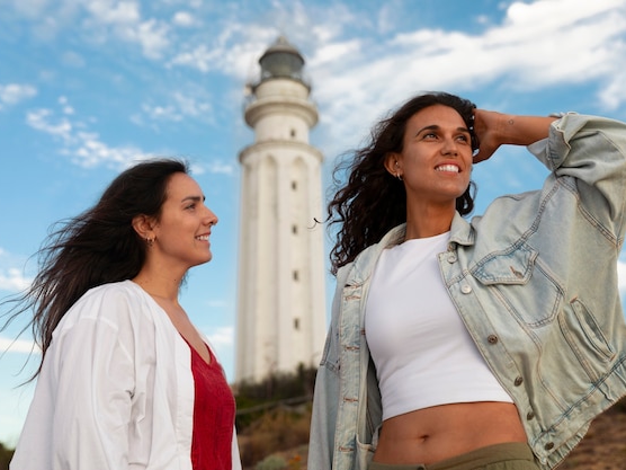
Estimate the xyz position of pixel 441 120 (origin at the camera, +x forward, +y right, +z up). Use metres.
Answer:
(3.31, 0.60, 0.54)

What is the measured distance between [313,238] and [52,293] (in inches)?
996

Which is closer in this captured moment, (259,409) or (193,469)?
(193,469)

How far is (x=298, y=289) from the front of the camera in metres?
27.5

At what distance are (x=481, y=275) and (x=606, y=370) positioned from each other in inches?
23.2

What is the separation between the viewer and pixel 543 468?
8.78 ft

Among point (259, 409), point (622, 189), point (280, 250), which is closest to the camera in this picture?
point (622, 189)

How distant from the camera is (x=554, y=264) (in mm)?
2723

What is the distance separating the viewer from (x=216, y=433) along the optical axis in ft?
9.84

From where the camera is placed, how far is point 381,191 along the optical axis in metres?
3.66

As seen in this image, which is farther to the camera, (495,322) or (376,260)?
(376,260)

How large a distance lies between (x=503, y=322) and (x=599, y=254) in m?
0.45

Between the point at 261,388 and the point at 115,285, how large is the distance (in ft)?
71.4

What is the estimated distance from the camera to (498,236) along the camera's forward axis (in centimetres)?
299

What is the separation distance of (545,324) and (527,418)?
362 millimetres

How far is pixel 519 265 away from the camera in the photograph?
284 cm

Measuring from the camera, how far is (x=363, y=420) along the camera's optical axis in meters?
3.03

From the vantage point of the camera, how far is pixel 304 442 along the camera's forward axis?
1054 cm

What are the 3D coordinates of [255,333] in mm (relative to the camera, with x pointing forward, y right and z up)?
(27093, -2220, -3750)

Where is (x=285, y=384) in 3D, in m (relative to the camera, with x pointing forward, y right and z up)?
(23.12, -0.90, -4.89)

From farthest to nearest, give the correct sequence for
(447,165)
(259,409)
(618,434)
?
(259,409), (618,434), (447,165)

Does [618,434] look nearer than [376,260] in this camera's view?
No

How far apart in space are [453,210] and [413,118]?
0.49 m
